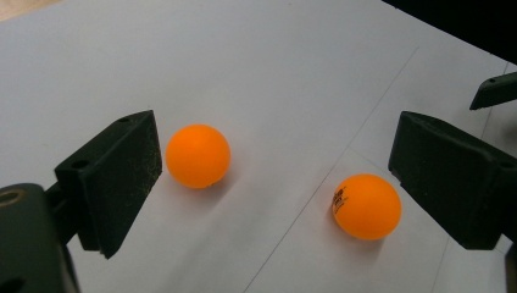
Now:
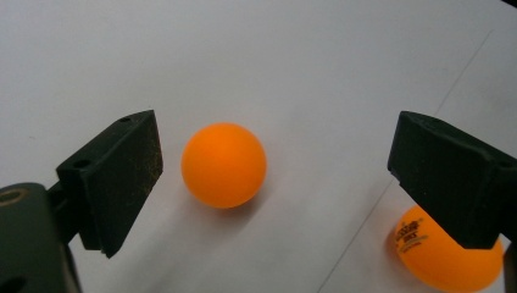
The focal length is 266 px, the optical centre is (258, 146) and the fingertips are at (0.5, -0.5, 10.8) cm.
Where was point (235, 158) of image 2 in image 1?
[205, 148]
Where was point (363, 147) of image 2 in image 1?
[312, 142]
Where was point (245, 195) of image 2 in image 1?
[215, 178]
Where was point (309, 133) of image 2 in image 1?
[268, 132]
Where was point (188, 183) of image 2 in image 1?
[170, 169]
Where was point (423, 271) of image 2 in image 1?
[348, 224]
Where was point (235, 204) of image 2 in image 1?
[206, 184]
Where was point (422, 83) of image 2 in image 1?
[360, 91]
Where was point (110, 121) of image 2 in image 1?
[108, 122]
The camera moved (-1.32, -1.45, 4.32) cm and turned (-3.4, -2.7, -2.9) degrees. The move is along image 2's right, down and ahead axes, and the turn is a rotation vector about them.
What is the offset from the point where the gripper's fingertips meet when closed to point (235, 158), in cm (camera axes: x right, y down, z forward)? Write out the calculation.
Match in image 1: (205, 148)
Lens distortion: small
Corrected for the turn = (205, 148) rotated by (3.4, 2.7, 2.9) degrees = (218, 130)
Shift in y = 130 − 158 = -28 px
Pixels from centre = 130 − 146 = -16 px
Depth = (focal length × move down − pixels from centre × move ahead) / shift = (266 × (-1.45) − (-16) × 4.32) / (-28) = (-385.7 − (-69.12)) / (-28) = -316.58 / (-28) = 11.3 cm
Right of the camera = (x − centre x) × depth / focal length = (235 − 258) × 11.3 / 266 = -1.0 cm
Down from the camera = (y − centre y) × depth / focal length = (158 − 146) × 11.3 / 266 = 0.5 cm
Offset = (right, down, depth) − fingertips = (-1.0, 0.5, 11.3) − (0.5, -0.5, 10.8) = (-1.5, 1.0, 0.5) cm
Between the fingers? maybe
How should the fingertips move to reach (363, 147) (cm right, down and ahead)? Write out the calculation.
Match in image 1: (312, 142)
Lens distortion: small
Corrected for the turn = (312, 142) rotated by (3.4, 2.7, 2.9) degrees = (326, 129)
Shift in x = 326 − 363 = -37 px
Pixels from centre = 326 − 258 = 68 px
Depth = (focal length × move right − pixels from centre × move ahead) / shift = (266 × (-1.32) − 68 × 4.32) / (-37) = (-351.12 − 293.76) / (-37) = -644.88 / (-37) = 17.4 cm
Right of the camera = (x − centre x) × depth / focal length = (363 − 258) × 17.4 / 266 = 6.9 cm
Down from the camera = (y − centre y) × depth / focal length = (147 − 146) × 17.4 / 266 = 0.1 cm
Offset = (right, down, depth) − fingertips = (6.9, 0.1, 17.4) − (0.5, -0.5, 10.8) = (6.4, 0.6, 6.6) cm
Between the fingers? no
